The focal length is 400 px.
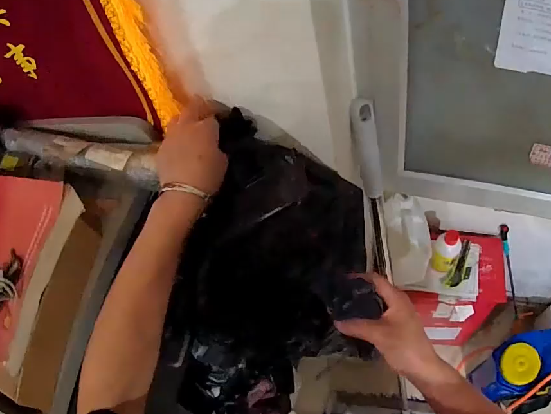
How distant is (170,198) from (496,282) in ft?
2.754

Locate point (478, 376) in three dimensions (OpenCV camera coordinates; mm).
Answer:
(716, 613, 1194)

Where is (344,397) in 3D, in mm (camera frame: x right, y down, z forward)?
(212, 630, 1189)

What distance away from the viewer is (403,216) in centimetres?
81.1

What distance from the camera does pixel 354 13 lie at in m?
0.382

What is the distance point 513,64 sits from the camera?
35.3 centimetres

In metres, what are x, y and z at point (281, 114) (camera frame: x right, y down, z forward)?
(0.005, -0.099, 0.421)

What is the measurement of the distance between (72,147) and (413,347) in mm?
489

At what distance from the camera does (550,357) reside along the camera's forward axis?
0.858 m

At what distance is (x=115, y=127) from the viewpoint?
487 mm

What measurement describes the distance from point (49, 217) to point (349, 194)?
1.173 feet

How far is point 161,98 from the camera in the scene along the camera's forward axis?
1.341ft

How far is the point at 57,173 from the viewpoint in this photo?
0.494 meters

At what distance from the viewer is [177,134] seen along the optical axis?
0.398m

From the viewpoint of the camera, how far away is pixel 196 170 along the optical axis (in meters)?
0.378

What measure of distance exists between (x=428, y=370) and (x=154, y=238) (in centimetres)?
28.5
